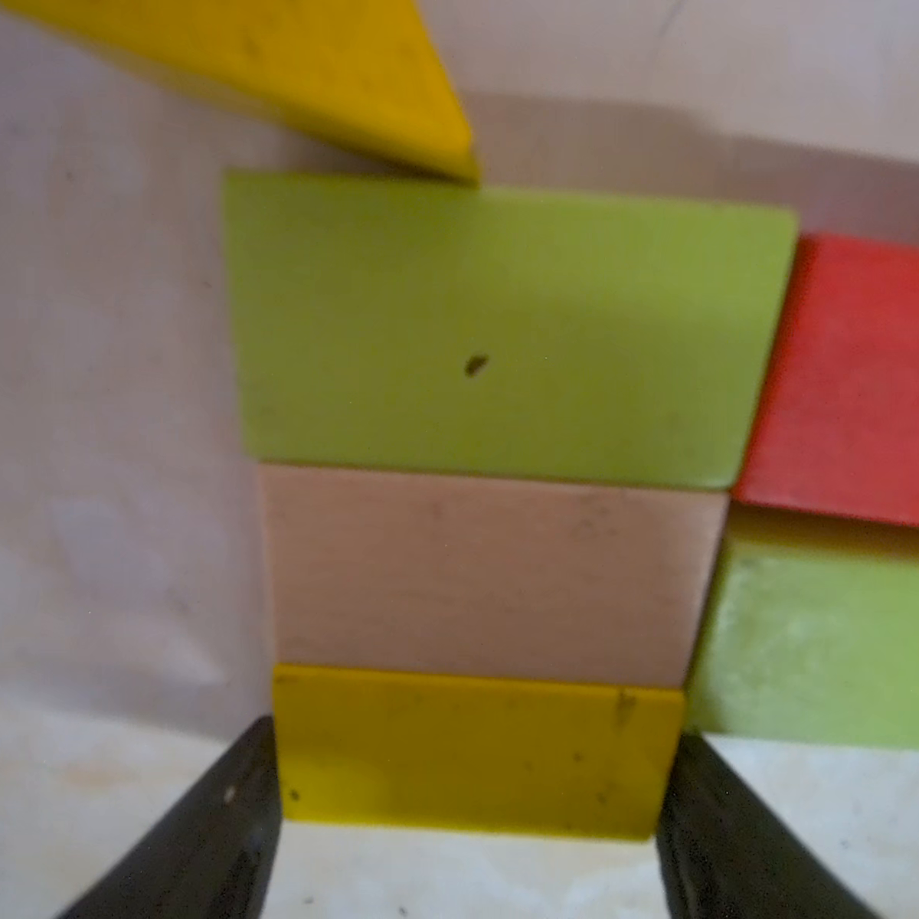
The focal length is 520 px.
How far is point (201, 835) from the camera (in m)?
0.07
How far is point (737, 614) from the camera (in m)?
0.07
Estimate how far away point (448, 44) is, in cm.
6.0
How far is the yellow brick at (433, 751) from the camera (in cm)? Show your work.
Real span ≈ 5.9 cm
Endpoints: (277, 741), (668, 766)
Apparent span = √((668 - 277)² + (766 - 741)²) = 392 px
Distance from the camera = focal length · real span / apparent span = 520 · 5.9 / 392 = 7.8 cm
